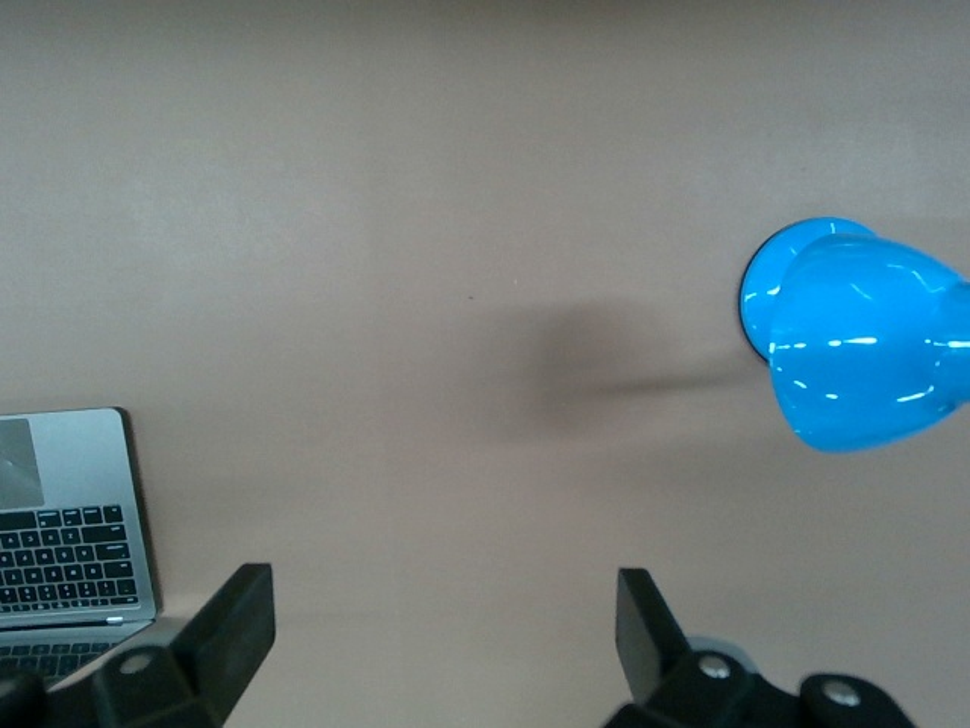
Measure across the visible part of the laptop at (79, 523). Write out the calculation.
True size ≈ 24.4 cm
Opposite edges: (79, 411), (79, 666)
Apparent size = 666 - 411 = 255 px
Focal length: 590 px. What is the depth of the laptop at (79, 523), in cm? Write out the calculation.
Distance from the camera = focal length × true size / apparent size = 590 × 24.4 / 255 = 56.5 cm
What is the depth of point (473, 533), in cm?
55.4
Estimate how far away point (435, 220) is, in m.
0.508
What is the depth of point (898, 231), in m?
0.509
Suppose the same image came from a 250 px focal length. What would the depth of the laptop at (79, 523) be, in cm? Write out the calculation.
Distance from the camera = focal length × true size / apparent size = 250 × 24.4 / 255 = 23.9 cm
